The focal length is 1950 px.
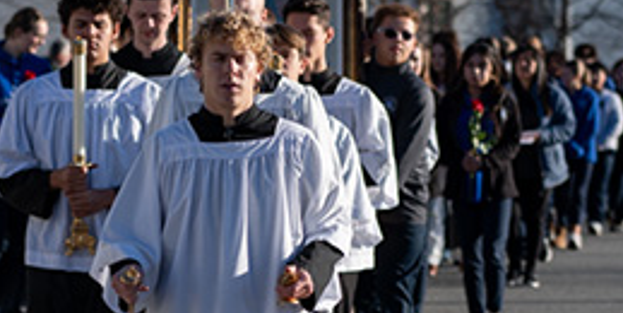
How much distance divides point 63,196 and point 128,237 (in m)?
1.63

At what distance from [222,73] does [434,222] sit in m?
9.22

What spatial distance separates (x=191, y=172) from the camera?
18.0 ft

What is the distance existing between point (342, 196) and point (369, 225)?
1.09 feet

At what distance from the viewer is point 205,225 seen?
546 cm

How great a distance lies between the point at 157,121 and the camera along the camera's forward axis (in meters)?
6.58

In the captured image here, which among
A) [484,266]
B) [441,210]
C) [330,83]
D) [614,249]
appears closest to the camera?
[330,83]

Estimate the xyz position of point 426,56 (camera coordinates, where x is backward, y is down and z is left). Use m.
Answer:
(-14.69, -0.75, -0.87)

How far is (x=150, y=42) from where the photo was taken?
7.70 meters

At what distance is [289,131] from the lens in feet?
18.4

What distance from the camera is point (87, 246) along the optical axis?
270 inches

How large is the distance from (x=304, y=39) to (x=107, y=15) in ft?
3.80

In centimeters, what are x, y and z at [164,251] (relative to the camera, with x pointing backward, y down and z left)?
(-553, 27, 41)

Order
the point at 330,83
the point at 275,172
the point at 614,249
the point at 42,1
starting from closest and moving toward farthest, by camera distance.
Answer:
the point at 275,172 < the point at 330,83 < the point at 614,249 < the point at 42,1

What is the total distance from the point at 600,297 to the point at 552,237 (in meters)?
5.31

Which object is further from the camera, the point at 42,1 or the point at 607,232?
the point at 42,1

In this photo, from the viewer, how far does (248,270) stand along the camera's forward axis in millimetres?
5481

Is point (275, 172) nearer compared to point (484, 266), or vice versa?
point (275, 172)

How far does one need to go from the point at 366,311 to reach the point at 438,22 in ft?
87.9

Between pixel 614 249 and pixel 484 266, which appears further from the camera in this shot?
pixel 614 249

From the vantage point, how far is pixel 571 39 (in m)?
43.8

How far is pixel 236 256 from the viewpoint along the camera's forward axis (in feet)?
17.9

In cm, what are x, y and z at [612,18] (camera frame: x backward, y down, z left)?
(-4431, -316, -687)
